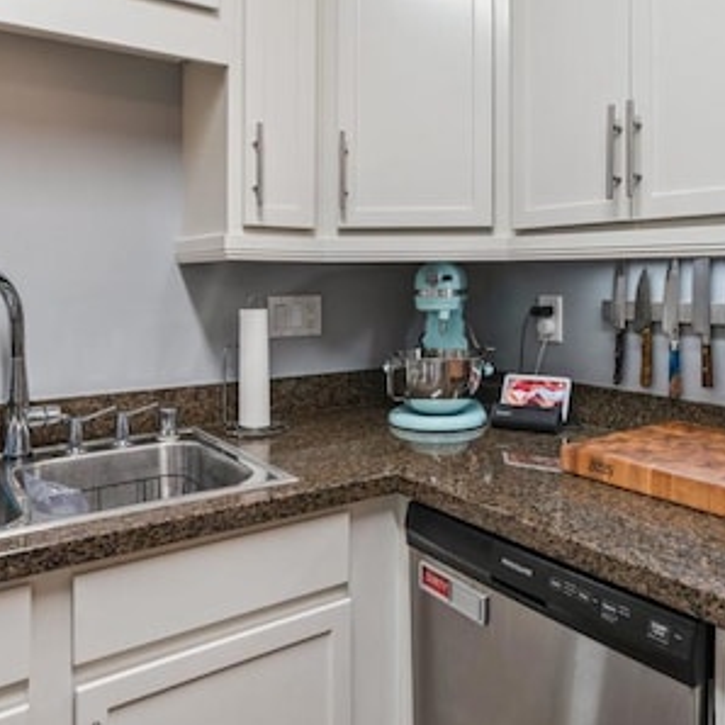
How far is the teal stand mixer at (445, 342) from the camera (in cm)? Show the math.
Opposite edges: (431, 263), (442, 435)
True span parallel to the image plane ≈ 40.0 cm
Span in the image = √((442 − 431)² + (435 − 263)²) = 172 px
Focal length ≈ 730 px
Depth = focal length × true span / span in the image = 730 × 40.0 / 172 = 169.8 cm
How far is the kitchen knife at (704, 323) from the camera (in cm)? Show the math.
Opposite edges: (700, 258), (704, 388)
True span parallel to the image plane ≈ 27.4 cm
Span in the image = √((704 − 700)² + (388 − 258)²) = 130 px
Depth = focal length × true span / span in the image = 730 × 27.4 / 130 = 153.9 cm
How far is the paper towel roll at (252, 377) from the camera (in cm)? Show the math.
Opposite edges: (254, 308), (254, 431)
True span parallel to the image plane ≈ 28.7 cm
Span in the image = 431 − 308 = 123 px
Depth = focal length × true span / span in the image = 730 × 28.7 / 123 = 170.3 cm
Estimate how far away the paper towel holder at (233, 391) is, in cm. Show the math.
Opposite edges: (234, 349), (234, 440)
True span parallel to the image plane ≈ 22.6 cm
Span in the image = 440 − 349 = 91 px
Depth = focal length × true span / span in the image = 730 × 22.6 / 91 = 181.3 cm
